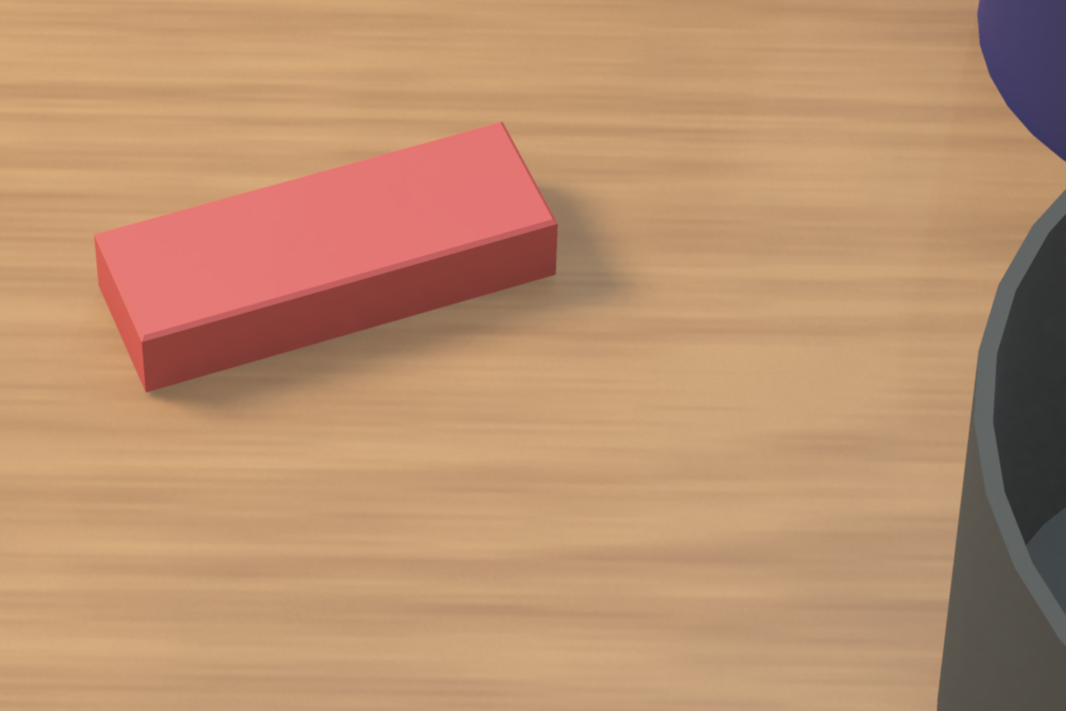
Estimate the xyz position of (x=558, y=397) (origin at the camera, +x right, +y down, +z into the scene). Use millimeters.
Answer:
(5, 8, 782)

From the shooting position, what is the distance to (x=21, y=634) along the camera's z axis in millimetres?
743

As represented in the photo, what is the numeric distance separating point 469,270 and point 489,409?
0.093ft

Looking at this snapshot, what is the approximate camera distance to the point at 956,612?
2.260 feet

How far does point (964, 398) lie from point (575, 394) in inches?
2.91

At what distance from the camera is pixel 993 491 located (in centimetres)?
64.8

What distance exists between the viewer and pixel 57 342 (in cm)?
78.8

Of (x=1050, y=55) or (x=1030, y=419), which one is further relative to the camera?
(x=1050, y=55)

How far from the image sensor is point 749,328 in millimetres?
794

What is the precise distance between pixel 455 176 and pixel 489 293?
0.077 ft

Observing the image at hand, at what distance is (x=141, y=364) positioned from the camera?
0.78 metres

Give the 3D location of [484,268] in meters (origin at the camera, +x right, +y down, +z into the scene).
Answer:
(-0.009, -0.017, 0.791)

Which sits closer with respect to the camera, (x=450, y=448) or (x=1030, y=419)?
(x=1030, y=419)

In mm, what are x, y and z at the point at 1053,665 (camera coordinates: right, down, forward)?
(80, 48, 636)

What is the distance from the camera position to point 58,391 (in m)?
0.78

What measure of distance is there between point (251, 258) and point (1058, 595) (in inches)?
6.45

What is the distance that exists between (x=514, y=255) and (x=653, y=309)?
2.9 cm

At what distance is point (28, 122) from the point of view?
825 millimetres

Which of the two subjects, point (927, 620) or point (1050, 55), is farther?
point (1050, 55)

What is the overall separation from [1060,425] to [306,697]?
0.470 feet

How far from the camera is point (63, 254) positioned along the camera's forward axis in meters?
0.80
